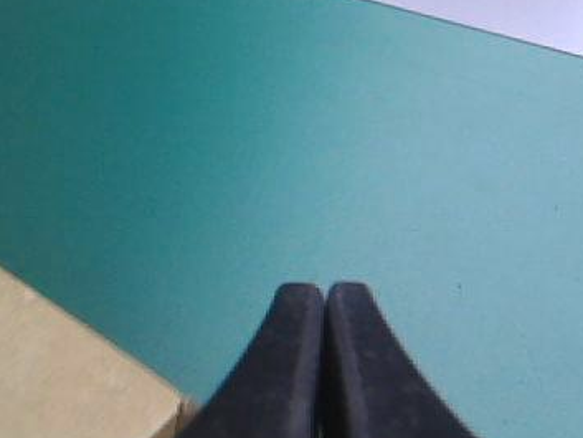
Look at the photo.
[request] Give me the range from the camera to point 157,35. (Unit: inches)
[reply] I'd estimate 23.5 inches.
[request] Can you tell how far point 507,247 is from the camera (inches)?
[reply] Around 20.0 inches.
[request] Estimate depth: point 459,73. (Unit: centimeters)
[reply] The depth is 58.5 centimeters.
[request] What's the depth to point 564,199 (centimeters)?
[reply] That's 52.8 centimeters.
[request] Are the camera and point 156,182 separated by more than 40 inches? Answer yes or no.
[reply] no
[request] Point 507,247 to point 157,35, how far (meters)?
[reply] Roughly 0.293 meters.
